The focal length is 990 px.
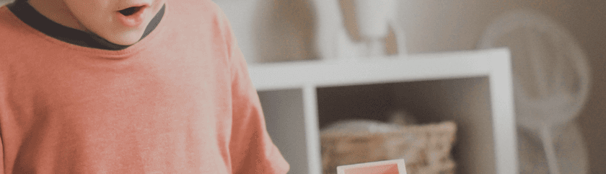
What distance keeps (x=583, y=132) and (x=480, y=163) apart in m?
0.54

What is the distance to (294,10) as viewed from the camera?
2.19 meters

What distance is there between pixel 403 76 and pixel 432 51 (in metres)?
0.46

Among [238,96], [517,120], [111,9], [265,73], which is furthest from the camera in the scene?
[517,120]

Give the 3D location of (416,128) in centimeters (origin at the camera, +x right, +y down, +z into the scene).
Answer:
(21, 8, 184)

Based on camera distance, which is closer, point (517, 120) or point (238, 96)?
point (238, 96)

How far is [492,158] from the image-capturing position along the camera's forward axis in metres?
1.89

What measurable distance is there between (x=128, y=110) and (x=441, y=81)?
1385mm

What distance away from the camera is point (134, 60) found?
75cm

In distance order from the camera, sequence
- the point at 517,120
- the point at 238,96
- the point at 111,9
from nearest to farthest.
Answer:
1. the point at 111,9
2. the point at 238,96
3. the point at 517,120

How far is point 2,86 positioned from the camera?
27.8 inches

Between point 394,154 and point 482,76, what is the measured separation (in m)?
0.25

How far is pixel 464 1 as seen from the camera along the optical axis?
7.58 ft

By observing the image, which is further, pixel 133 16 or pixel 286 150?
pixel 286 150

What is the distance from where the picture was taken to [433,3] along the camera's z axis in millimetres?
2287

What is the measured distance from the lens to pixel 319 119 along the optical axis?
220 cm

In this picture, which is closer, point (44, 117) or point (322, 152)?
point (44, 117)

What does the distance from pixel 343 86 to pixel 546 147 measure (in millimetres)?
459

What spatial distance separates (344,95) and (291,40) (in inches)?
6.7

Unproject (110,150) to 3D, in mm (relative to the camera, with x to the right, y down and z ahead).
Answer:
(-144, 47, 732)

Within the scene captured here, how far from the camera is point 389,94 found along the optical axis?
2228 millimetres

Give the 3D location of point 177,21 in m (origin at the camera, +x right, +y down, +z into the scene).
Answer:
(-0.10, -0.05, 0.80)

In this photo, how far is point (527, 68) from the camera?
229cm
